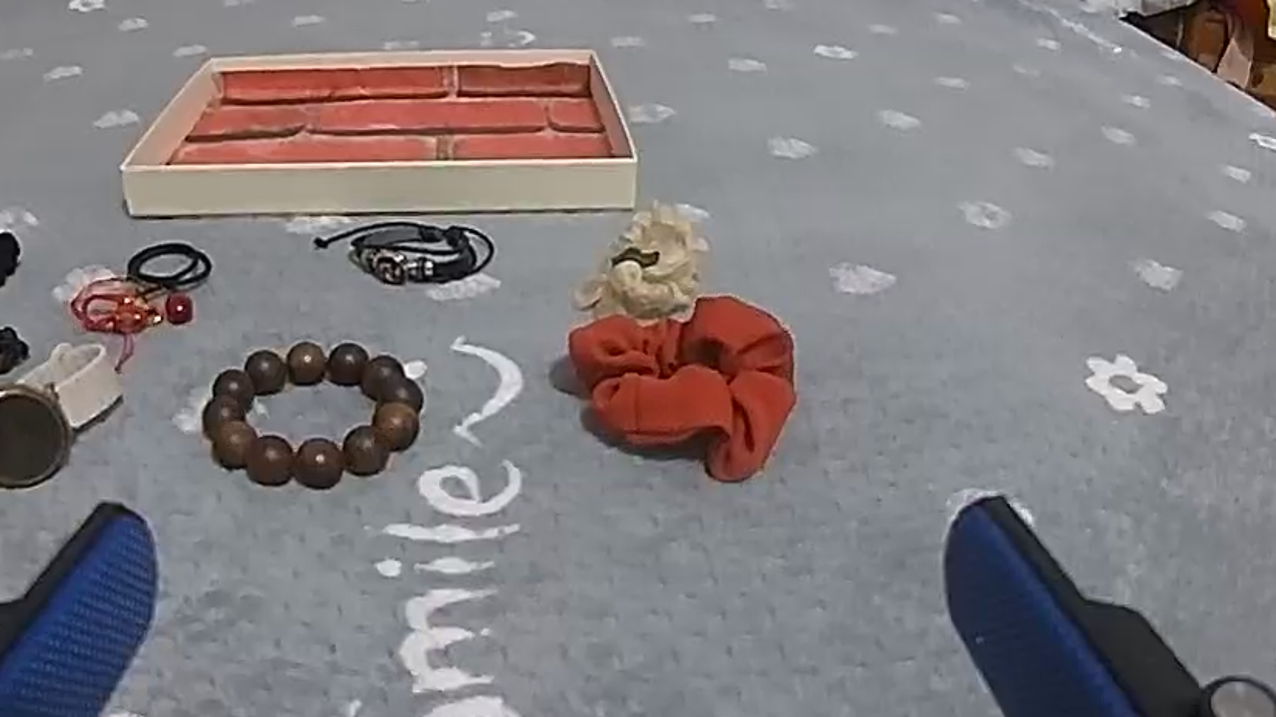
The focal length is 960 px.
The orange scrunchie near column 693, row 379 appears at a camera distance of 37 centimeters.
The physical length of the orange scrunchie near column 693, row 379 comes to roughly 10 centimeters.
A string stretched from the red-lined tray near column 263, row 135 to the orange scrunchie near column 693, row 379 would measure 45 centimeters.
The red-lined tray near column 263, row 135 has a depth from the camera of 71 centimeters.
